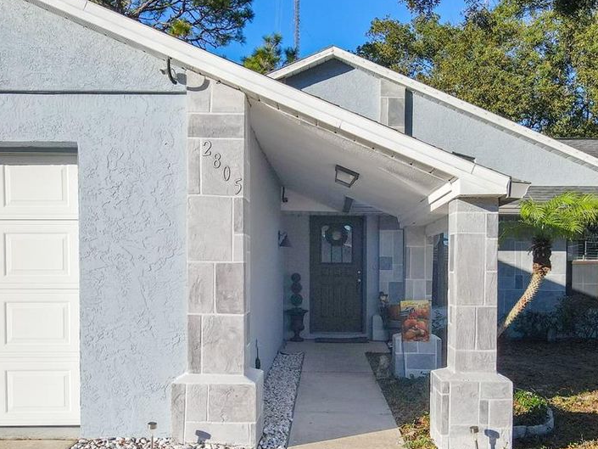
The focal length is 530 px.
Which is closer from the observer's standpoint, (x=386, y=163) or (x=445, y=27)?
(x=386, y=163)

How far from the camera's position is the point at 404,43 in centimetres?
2335

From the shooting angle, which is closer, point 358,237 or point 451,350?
point 451,350

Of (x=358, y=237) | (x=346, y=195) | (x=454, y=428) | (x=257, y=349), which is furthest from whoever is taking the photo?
(x=358, y=237)

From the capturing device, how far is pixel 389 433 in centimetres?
518

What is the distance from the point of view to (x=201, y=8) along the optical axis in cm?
1657

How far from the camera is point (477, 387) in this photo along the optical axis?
4.46m

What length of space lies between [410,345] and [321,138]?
11.9ft

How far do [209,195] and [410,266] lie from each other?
394 cm

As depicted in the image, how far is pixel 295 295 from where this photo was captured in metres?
10.5

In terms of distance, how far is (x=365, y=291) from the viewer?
34.5ft

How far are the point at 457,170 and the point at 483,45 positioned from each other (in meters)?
19.7

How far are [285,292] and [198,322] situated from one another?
604 centimetres

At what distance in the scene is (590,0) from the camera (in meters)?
7.85

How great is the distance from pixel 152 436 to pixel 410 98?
8999 mm

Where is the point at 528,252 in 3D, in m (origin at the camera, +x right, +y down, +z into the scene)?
(4.52, 0.55, 10.12)

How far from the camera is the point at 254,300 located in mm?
6193

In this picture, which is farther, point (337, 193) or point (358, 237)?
point (358, 237)

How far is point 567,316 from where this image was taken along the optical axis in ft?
31.9

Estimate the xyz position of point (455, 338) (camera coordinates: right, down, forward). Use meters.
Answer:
(1.41, 1.02, 4.59)

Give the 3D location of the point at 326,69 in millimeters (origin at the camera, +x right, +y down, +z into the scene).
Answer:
(605, -3356, 11605)

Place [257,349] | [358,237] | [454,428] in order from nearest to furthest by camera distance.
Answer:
[454,428] < [257,349] < [358,237]

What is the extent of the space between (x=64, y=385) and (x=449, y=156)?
13.6 feet
